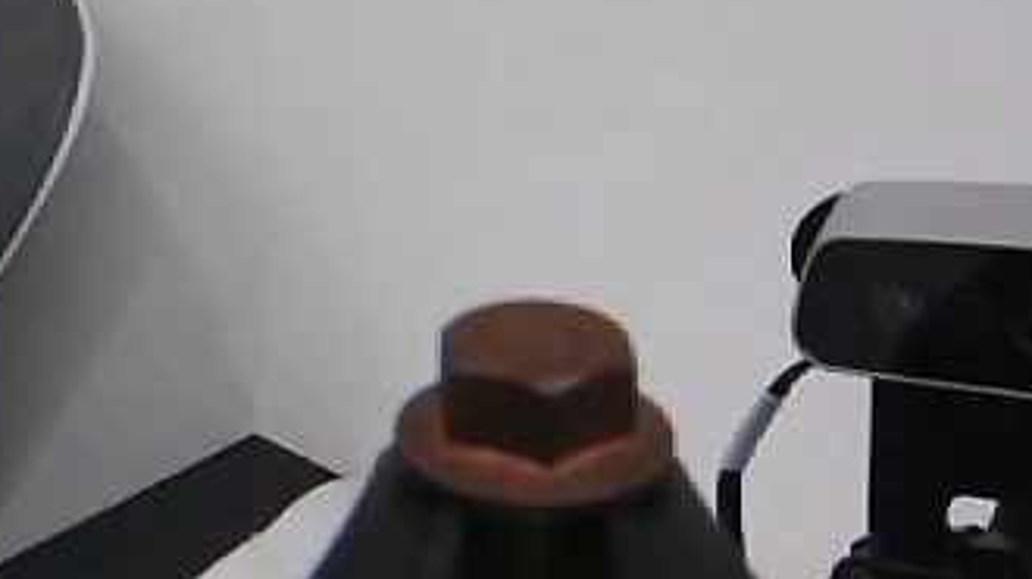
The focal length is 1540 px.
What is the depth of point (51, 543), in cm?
73.9
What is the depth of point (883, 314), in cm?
22.1
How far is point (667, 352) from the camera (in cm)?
77.7
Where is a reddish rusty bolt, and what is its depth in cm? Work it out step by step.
Position in the image: (536, 417)
Edges: (534, 302), (534, 505)
Span in pixels = 505 - 302 = 203 px
Real span: about 1.4 cm
Distance = focal length * real span / span in pixels = 1540 * 1.4 / 203 = 10.6 cm
